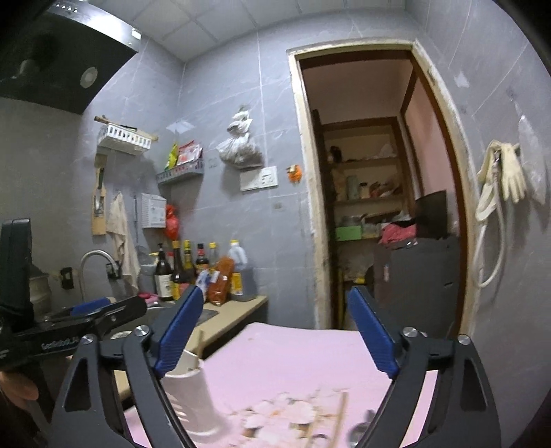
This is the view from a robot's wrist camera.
What's the z-distance of point (183,114) from the camera, in mm? Answer in a sentence.
=> I'd estimate 1087 millimetres.
What is the depth separation between point (274,328) and point (412,171), the farther of the two, in mm? Answer in a sentence.
=> Point (412,171) is farther by 1129 millimetres.
Along the viewing direction, how far away is point (179,390), in mm? Tell me briefly.
=> 170 millimetres.
How do point (413,162) and point (132,126) compare, which is closer to the camera? Tell me briefly.
=> Should be point (132,126).
I'd like the distance from the camera to point (179,256). Measure in mm. Tell me briefly.
=> Somewhere near 842 millimetres.
